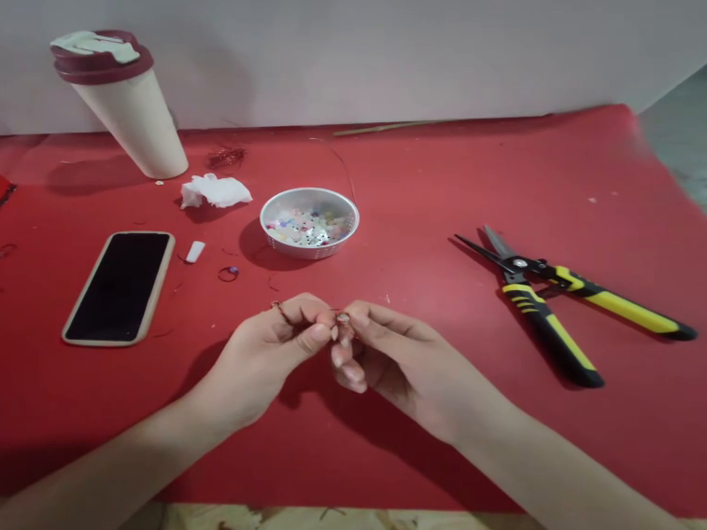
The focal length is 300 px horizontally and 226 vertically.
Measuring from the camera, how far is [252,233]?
332 mm

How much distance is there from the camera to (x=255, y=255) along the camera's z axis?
31.9cm

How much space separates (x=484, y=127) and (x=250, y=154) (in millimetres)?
361

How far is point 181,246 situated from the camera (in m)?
0.304

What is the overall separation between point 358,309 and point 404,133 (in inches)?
16.13

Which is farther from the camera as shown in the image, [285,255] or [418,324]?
[285,255]

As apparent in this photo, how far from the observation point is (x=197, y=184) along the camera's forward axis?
0.306m

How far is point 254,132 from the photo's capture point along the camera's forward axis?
0.434 metres

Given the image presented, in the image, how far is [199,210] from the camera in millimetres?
335

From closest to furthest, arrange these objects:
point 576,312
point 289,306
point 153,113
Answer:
1. point 289,306
2. point 153,113
3. point 576,312

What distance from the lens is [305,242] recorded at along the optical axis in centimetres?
33.3

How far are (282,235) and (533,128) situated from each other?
446mm

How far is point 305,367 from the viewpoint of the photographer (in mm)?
275

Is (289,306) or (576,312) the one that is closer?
(289,306)

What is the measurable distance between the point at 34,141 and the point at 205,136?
27.8 cm

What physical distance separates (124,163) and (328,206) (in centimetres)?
31.9

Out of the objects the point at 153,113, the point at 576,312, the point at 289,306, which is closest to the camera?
the point at 289,306

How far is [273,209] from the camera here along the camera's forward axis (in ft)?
1.106

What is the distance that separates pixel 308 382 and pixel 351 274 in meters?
0.139

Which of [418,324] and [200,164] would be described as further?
[200,164]

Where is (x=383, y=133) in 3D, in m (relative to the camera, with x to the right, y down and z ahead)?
(0.046, -0.274, 0.472)

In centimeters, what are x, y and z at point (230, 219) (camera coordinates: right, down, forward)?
(-14.9, -7.4, 33.8)

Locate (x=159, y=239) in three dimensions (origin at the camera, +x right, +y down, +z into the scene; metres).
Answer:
(-0.218, -0.036, 0.293)
